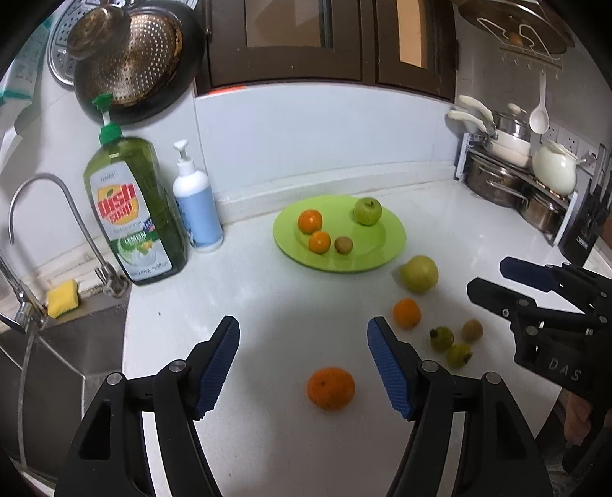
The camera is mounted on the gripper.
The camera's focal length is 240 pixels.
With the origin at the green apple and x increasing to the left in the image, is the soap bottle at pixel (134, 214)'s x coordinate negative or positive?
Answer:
positive
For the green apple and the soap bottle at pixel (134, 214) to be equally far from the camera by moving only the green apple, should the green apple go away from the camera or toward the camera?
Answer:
toward the camera
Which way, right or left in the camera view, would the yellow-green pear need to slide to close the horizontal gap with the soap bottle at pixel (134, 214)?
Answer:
left
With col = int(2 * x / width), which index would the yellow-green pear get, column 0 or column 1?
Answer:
column 1
